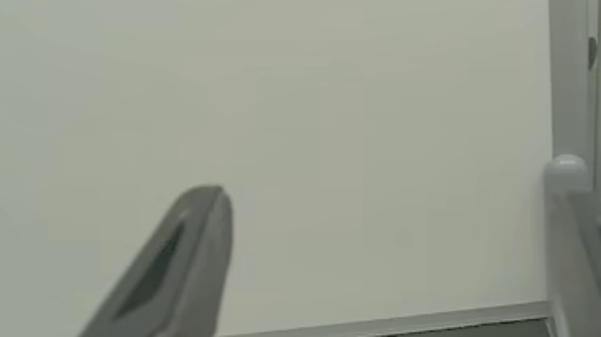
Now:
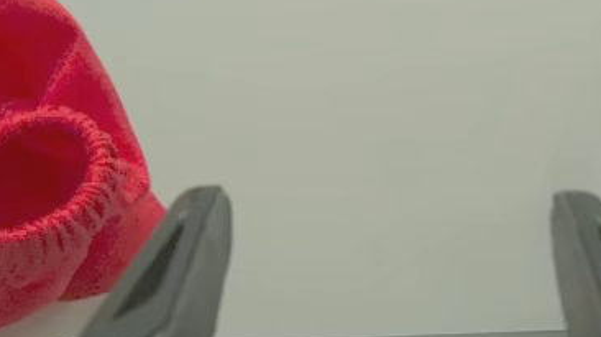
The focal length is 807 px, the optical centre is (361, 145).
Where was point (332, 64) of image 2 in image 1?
[229, 47]
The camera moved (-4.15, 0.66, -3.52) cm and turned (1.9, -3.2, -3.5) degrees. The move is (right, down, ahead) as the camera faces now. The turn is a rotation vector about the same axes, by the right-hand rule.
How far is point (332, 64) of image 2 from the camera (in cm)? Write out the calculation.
In image 1: (229, 47)
Lens distortion: small
Without the rotation = (229, 47) rotated by (-1.9, 3.2, 3.5) degrees = (281, 68)
Shift in x = 281 − 332 = -51 px
Pixels from centre = 281 − 361 = -80 px
Depth = (focal length × move right − pixels from centre × move ahead) / shift = (807 × (-4.15) − (-80) × (-3.52)) / (-51) = (-3349.05 − 281.6) / (-51) = -3630.65 / (-51) = 71.2 cm
